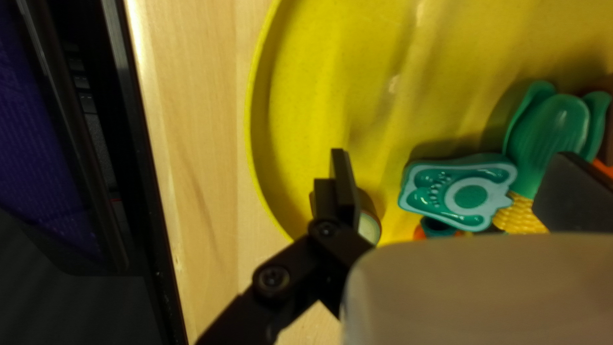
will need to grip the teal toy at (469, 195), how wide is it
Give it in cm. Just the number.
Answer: 5.5
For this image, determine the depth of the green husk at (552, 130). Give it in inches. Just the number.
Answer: 6.3
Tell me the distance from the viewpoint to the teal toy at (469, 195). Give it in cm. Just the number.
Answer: 18.3
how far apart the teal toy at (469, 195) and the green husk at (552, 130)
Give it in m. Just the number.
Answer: 0.048
